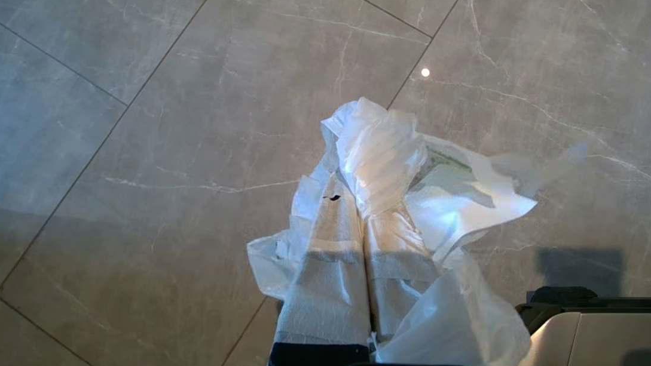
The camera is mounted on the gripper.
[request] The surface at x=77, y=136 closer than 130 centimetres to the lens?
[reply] Yes
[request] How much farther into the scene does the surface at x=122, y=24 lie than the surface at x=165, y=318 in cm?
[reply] 10.0
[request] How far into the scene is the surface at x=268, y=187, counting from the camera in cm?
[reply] 68.1
